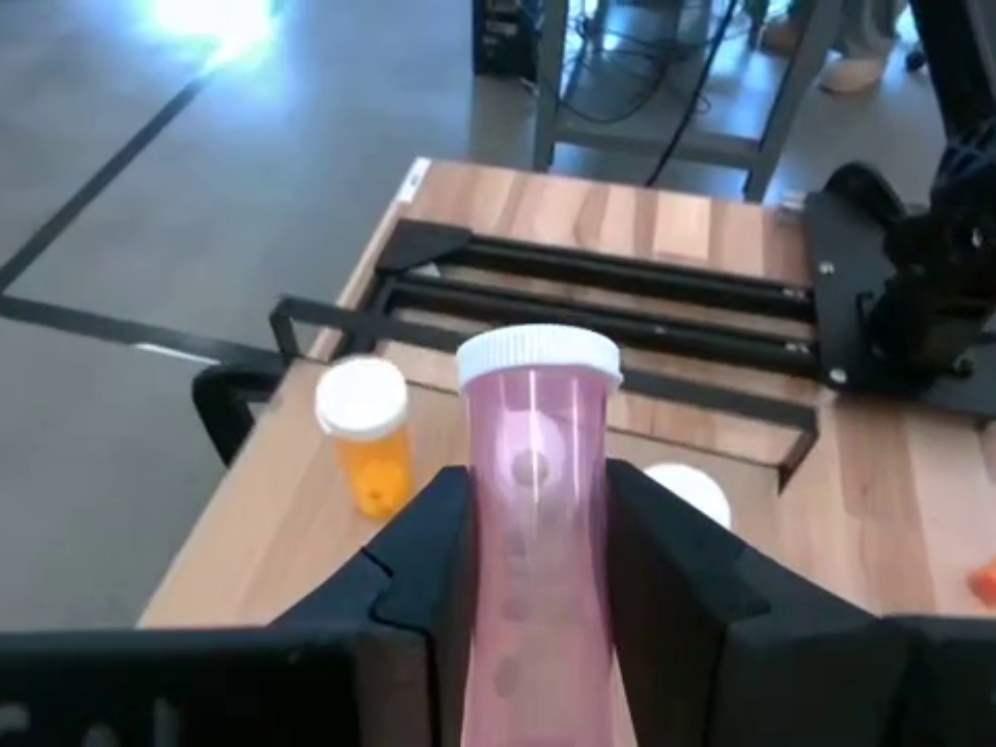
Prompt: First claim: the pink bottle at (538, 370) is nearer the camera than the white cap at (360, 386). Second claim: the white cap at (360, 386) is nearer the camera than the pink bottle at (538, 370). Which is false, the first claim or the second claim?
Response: the second claim

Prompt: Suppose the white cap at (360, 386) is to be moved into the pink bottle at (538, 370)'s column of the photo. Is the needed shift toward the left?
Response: no

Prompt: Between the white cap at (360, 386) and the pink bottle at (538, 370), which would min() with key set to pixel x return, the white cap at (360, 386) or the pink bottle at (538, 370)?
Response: the white cap

